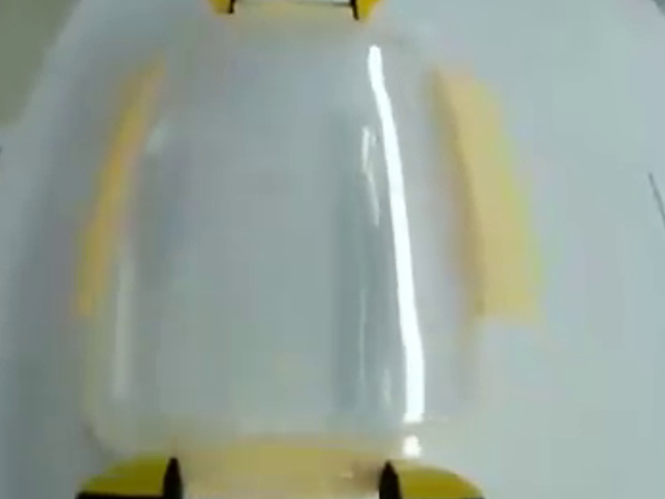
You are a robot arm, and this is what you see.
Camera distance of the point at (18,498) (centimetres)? Around 13.1 cm.
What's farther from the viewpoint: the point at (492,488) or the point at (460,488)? The point at (492,488).
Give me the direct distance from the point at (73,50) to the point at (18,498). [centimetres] Around 33.4 cm.
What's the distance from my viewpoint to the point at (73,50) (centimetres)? Around 25.6 cm.
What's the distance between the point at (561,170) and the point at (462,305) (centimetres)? Around 15.1 cm.
